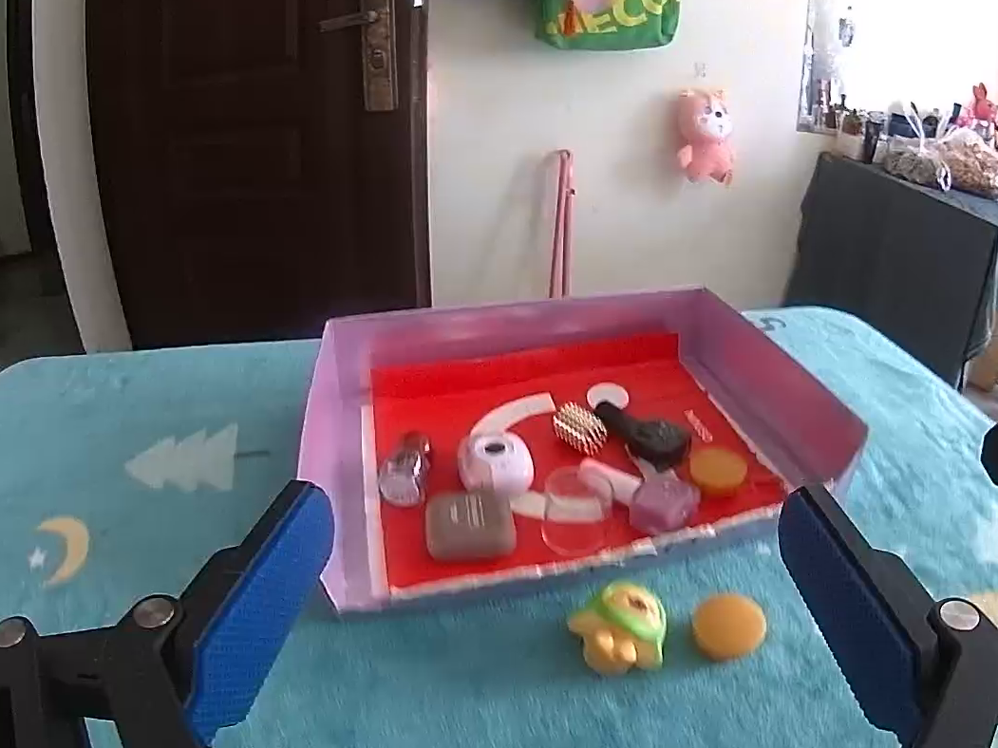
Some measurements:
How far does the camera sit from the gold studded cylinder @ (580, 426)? about 38.1 cm
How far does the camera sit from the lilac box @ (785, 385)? about 37.9 cm
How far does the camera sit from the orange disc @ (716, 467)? about 34.3 cm
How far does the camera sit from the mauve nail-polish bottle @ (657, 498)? about 31.7 cm
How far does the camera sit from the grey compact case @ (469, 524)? about 29.0 cm
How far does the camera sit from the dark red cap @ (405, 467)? about 32.5 cm
